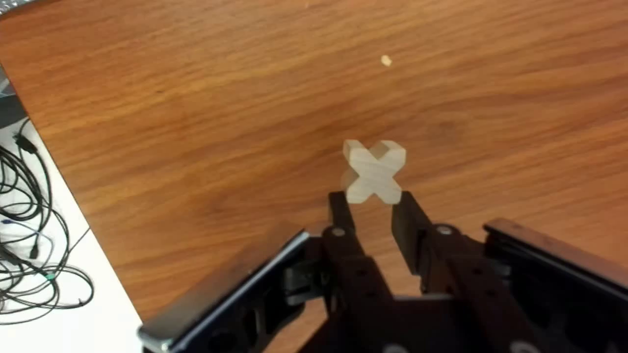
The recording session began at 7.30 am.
[request] Looking at this photo, is the point at (540, 264) or the X-shaped block at (375, 172) farther from where the picture was taken?
[reply] the X-shaped block at (375, 172)
[request] How far is the point at (375, 276) from where the picture was taken? Round it.
[reply] 4 inches
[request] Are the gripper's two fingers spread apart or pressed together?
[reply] Spread apart
[request] Which is nearer to the camera, would you say: the tiny pale chip at (386, 60) or the point at (171, 218)?
[reply] the tiny pale chip at (386, 60)
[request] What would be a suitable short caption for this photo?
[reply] Gripper reaching for an X-shaped block
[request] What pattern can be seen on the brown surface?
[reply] It has a streaky wood-grain pattern.
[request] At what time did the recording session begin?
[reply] The recording session began at 7.30 am.
[request] Along the optical axis, what's the offset from the point at (516, 331) to the point at (133, 271)? Round it.
[reply] 6 inches
